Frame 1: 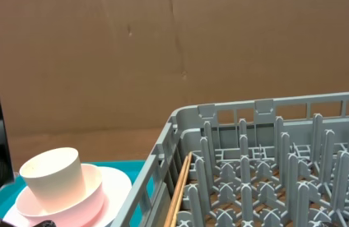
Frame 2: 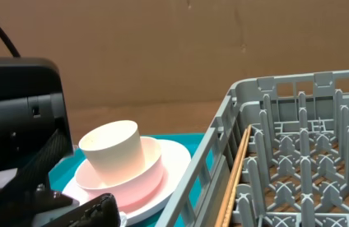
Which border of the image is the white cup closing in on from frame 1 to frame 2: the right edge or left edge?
right edge
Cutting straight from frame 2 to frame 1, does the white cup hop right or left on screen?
left
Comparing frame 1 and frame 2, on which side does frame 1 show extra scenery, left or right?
right
